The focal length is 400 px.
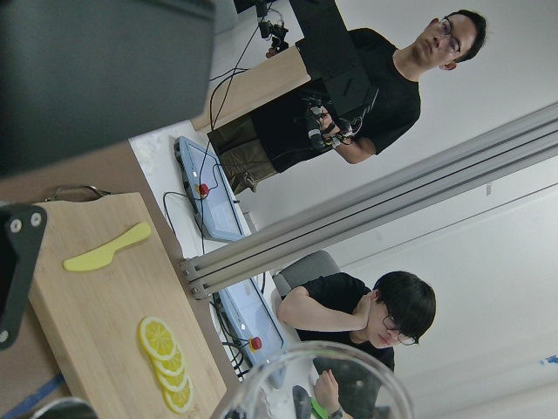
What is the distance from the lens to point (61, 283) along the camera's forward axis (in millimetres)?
408

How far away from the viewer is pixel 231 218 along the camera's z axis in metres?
1.172

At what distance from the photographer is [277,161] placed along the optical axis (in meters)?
1.658

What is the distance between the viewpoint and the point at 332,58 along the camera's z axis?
46.24 inches

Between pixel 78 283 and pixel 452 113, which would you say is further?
pixel 452 113

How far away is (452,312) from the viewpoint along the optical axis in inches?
97.77

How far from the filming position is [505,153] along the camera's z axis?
0.543 metres

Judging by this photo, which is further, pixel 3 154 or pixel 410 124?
pixel 410 124

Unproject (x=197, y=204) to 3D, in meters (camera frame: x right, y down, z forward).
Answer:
(-0.207, -0.008, 1.009)

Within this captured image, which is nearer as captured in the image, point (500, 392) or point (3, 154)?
point (3, 154)

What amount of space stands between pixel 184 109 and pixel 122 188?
1.768 feet

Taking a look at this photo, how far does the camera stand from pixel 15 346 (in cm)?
35.7

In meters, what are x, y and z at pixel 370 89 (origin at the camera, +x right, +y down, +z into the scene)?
(0.261, -0.341, 1.160)

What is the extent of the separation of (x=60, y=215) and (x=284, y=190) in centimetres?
216.4

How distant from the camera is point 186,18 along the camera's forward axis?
0.097 metres

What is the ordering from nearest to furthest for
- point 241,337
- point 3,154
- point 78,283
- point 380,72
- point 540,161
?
point 3,154, point 78,283, point 540,161, point 241,337, point 380,72

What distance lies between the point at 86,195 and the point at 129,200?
0.065m

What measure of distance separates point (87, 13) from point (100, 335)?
16.62 inches

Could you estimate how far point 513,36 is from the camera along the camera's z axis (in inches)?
87.61

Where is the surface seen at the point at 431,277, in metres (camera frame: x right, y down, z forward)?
(0.928, 0.424, 2.477)

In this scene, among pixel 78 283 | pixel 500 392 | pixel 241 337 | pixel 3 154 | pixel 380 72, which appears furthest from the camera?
pixel 500 392

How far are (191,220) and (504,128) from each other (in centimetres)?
70.4

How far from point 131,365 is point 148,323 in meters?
0.059
